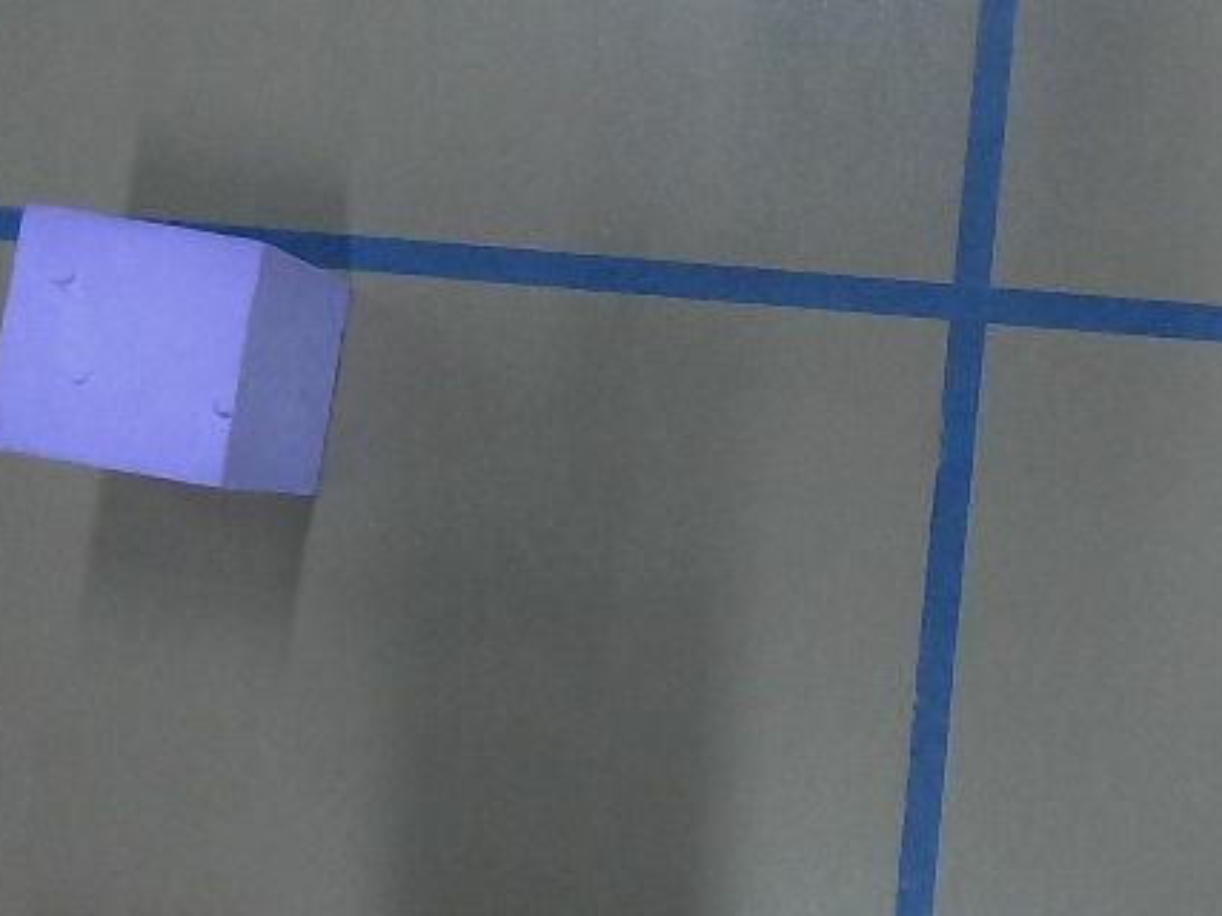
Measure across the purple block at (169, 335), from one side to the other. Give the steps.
Real size ≈ 6.0 cm
Edges: (146, 475), (188, 229)
Apparent size = √((188 − 146)² + (475 − 229)²) = 250 px
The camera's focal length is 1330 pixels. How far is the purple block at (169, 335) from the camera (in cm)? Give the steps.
Distance = focal length × real size / apparent size = 1330 × 6.0 / 250 = 31.9 cm
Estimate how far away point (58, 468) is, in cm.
38.0
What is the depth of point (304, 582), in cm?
37.4
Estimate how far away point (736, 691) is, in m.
0.37
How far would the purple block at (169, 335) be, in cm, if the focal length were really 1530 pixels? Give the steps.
Distance = focal length × real size / apparent size = 1530 × 6.0 / 250 = 36.7 cm
